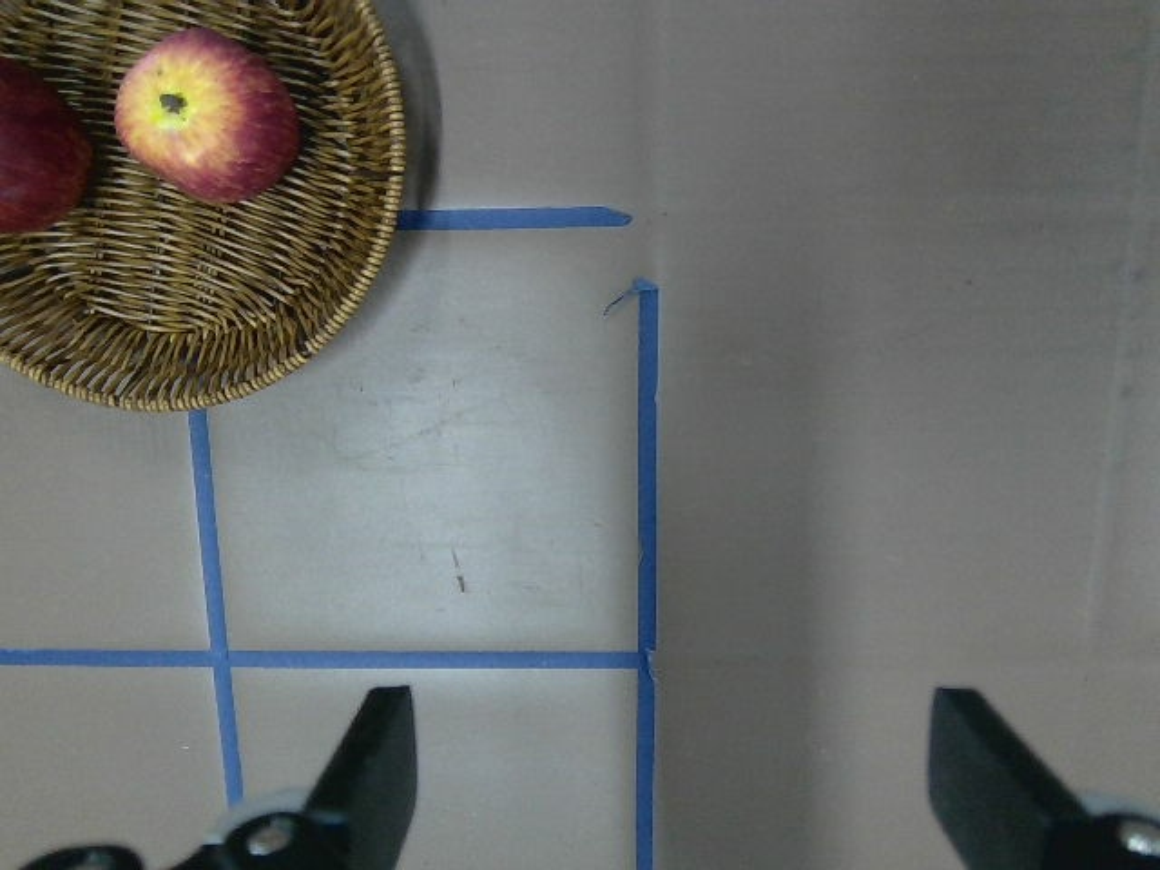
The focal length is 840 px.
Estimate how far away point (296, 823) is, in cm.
10.7
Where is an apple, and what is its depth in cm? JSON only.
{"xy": [207, 116], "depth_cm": 34.9}
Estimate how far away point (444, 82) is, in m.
0.407
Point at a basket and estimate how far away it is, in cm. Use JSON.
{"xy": [158, 299], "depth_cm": 42.2}
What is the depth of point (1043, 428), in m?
0.430
